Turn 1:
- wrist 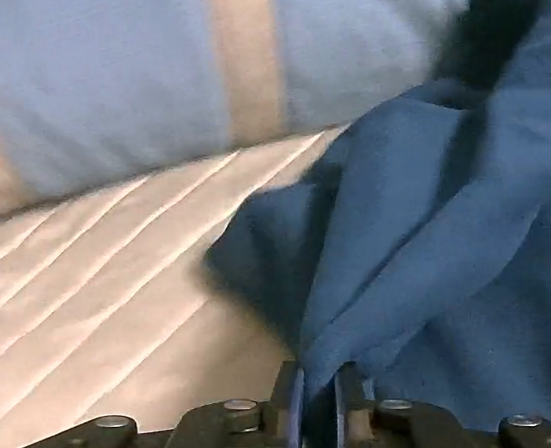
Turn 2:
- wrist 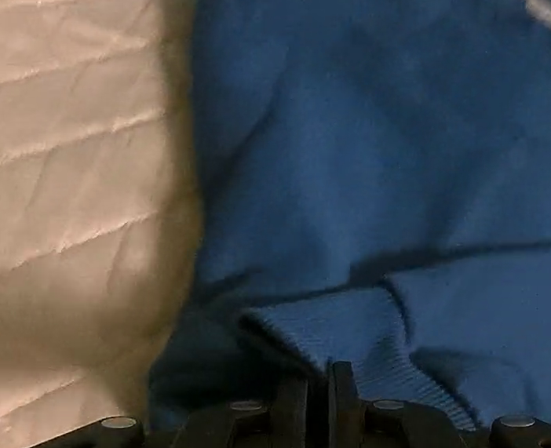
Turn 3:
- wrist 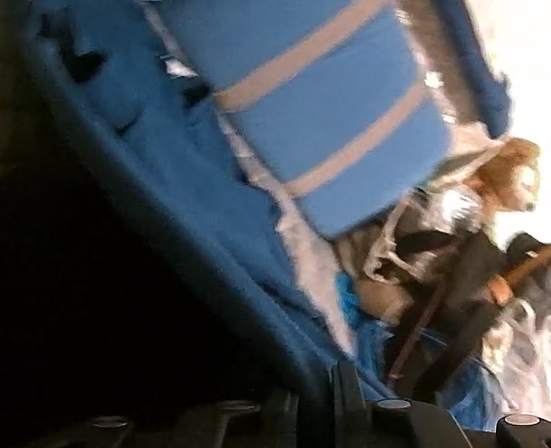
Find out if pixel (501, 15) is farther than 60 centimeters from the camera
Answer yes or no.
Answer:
yes
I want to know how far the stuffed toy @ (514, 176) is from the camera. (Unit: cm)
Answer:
around 138.4 centimeters
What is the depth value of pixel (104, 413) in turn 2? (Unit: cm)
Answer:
around 16.9 centimeters
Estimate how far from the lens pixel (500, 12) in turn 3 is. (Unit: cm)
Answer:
around 122.0 centimeters
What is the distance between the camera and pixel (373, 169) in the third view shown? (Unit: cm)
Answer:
around 104.2 centimeters
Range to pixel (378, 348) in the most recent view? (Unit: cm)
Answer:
around 103.6 centimeters
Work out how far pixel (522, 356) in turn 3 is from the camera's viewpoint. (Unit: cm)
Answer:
around 125.8 centimeters
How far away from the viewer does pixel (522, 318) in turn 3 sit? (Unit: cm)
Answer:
around 135.6 centimeters
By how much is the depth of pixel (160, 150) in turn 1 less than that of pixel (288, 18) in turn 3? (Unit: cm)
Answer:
39.9 centimeters
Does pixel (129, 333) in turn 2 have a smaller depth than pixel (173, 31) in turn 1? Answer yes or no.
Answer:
yes
